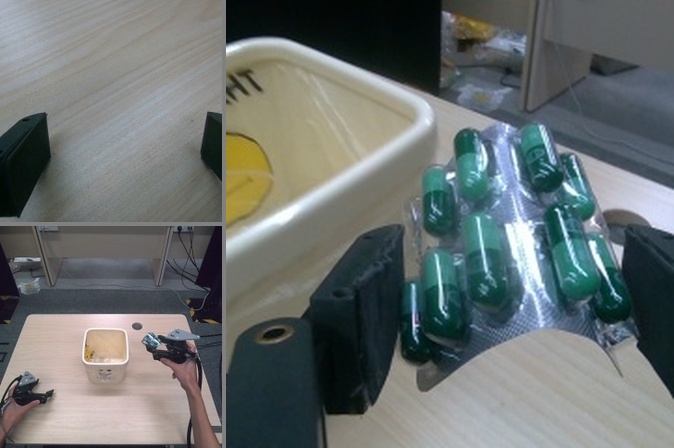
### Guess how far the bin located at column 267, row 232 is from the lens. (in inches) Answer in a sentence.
The bin located at column 267, row 232 sits 5.6 inches from the camera.

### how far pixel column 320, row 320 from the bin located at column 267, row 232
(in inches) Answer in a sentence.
In the real scene, pixel column 320, row 320 and the bin located at column 267, row 232 are separated by 3.3 inches, point to point.

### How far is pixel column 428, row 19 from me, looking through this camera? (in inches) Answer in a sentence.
Along the camera's viewing axis, pixel column 428, row 19 is 56.7 inches out.

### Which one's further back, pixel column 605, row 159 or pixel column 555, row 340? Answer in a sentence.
Between pixel column 605, row 159 and pixel column 555, row 340, the object deeper in the scene is pixel column 605, row 159.

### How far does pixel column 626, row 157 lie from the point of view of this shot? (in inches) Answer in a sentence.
The distance from the camera to pixel column 626, row 157 is 60.0 inches.

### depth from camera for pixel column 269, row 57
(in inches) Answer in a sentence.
The camera depth at pixel column 269, row 57 is 10.2 inches.

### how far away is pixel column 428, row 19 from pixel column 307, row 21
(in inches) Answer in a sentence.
From pixel column 307, row 21 to pixel column 428, row 19 it is 17.1 inches.

